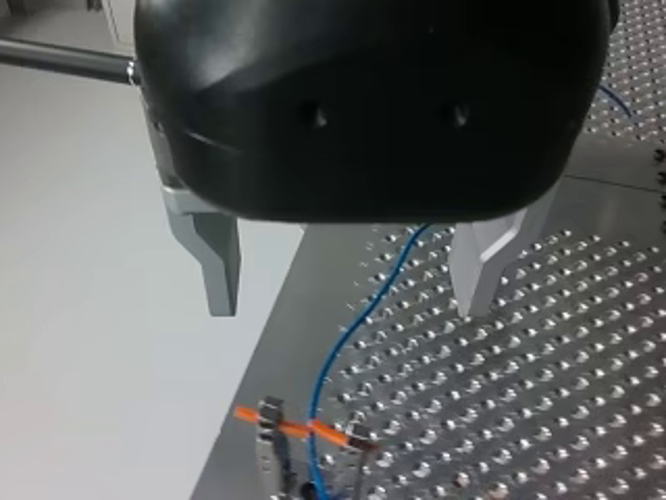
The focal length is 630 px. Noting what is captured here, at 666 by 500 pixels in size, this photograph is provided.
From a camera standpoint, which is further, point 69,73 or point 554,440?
point 69,73

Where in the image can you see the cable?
(354,326)

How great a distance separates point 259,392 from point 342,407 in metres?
0.050

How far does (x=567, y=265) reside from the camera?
1.473 ft

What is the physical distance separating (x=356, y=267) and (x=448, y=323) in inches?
2.94

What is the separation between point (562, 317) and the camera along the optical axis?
420 mm

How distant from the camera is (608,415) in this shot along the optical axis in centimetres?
36.6

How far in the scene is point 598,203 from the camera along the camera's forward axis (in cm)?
49.7

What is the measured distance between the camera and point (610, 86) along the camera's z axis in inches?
24.27

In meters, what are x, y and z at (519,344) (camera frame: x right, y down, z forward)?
(0.116, 0.059, 0.400)

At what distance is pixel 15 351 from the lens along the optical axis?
44.1 centimetres

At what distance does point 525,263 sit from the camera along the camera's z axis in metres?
0.449

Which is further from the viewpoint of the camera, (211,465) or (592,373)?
(592,373)

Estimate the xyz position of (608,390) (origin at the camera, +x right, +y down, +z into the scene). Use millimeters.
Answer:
(162, 83, 378)

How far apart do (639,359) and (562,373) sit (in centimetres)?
5.1

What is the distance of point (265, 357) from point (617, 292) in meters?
0.239

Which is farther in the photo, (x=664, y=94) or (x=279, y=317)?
(x=664, y=94)

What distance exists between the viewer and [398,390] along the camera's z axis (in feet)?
1.221

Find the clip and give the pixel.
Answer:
(304, 430)
